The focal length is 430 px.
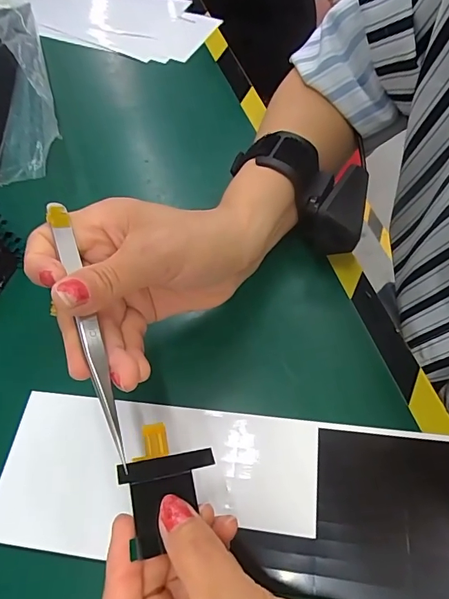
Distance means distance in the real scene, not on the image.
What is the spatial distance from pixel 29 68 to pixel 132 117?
131 mm

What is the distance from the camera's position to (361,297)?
0.28 metres

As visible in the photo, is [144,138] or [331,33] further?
[144,138]

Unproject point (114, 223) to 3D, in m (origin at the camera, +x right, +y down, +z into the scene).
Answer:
(-0.055, -0.038, 0.211)

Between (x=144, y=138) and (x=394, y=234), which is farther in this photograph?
(x=144, y=138)

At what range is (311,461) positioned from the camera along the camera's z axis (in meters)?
0.24

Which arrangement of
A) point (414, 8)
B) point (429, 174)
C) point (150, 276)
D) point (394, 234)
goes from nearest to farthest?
point (150, 276) → point (414, 8) → point (429, 174) → point (394, 234)

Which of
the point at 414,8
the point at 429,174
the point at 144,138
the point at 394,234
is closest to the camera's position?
the point at 414,8

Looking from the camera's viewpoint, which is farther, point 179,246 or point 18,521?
point 18,521

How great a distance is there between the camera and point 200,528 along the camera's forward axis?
0.17 meters

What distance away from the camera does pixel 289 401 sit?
256 millimetres

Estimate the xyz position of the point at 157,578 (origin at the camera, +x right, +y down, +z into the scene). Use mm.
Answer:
(-28, 119, 181)

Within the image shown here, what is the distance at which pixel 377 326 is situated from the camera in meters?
0.27

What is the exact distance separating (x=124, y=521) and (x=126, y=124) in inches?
18.63

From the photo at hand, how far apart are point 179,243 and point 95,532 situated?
0.16 meters

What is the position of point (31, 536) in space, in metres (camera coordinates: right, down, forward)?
(-0.105, 0.129, 0.231)

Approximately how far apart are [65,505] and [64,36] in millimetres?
493

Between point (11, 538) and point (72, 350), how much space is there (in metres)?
0.12

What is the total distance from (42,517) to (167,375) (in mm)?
103

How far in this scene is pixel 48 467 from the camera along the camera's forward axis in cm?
25.2

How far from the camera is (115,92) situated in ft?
1.60

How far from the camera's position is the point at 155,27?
50.0 centimetres

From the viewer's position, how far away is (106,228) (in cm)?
21.1
